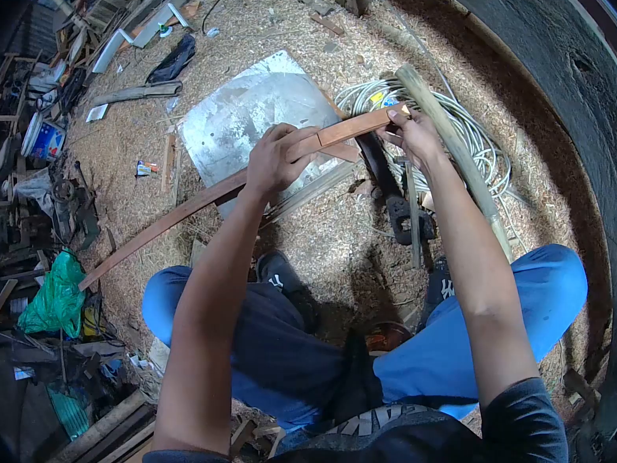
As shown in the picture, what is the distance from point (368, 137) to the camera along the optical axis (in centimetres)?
55.6

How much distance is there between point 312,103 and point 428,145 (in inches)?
9.69

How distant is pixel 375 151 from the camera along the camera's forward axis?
56.5 cm

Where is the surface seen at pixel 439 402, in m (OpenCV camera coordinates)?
(0.218, 0.288, 0.291)

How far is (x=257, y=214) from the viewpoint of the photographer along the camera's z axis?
0.380 metres

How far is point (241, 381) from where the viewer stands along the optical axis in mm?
326

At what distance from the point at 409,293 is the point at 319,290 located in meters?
0.261

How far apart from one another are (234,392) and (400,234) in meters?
0.518

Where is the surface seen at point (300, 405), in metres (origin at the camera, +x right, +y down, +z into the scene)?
(-0.017, 0.311, 0.355)

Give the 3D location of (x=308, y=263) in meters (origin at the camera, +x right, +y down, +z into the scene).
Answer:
(0.001, 0.092, 0.704)

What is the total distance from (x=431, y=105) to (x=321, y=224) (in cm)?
42.5

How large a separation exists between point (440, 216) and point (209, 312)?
1.120 feet

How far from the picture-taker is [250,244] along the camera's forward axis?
357 millimetres

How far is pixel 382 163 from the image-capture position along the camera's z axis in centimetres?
57.1

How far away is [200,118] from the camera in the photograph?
1.556 ft

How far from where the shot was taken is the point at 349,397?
346mm

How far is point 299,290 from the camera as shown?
2.257 ft
